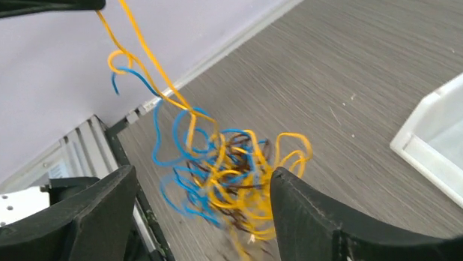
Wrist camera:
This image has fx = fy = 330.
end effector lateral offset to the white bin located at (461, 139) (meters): right: 0.299
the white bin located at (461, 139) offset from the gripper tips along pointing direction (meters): 0.151
